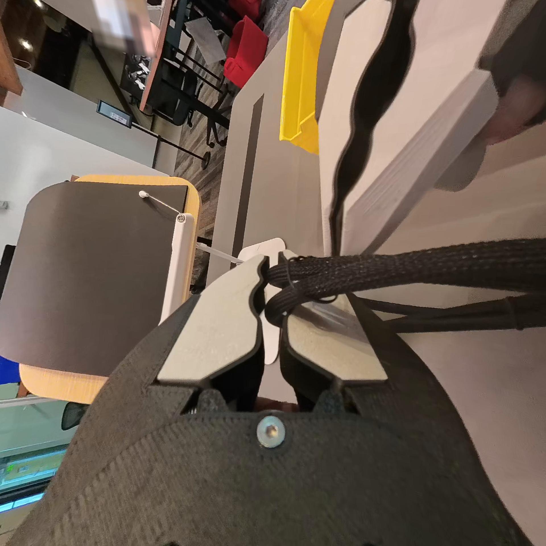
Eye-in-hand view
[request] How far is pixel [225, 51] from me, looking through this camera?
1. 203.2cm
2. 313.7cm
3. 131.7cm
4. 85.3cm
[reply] 2
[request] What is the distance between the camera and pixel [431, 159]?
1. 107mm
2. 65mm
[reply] 2
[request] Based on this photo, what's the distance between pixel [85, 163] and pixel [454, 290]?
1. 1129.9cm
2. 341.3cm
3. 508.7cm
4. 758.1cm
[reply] 3
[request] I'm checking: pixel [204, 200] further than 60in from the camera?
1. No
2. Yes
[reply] 2
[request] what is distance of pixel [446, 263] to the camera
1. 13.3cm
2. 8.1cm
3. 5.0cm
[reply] 3
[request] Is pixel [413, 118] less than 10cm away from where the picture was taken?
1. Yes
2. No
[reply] 1
